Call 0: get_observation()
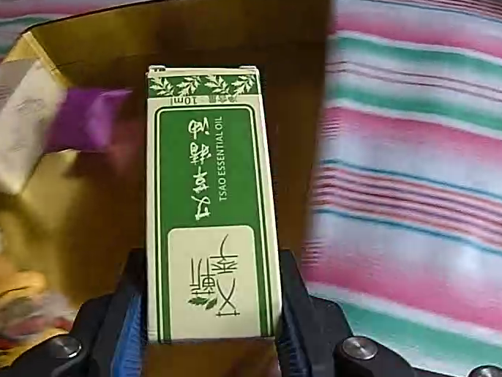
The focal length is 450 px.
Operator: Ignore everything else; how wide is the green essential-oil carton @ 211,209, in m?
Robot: ~0.031 m.
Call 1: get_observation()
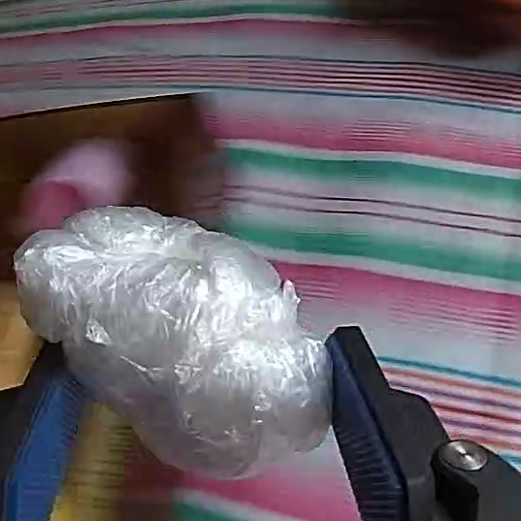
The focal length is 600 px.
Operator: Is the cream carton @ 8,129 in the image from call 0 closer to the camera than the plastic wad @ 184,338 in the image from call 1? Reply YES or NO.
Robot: NO.
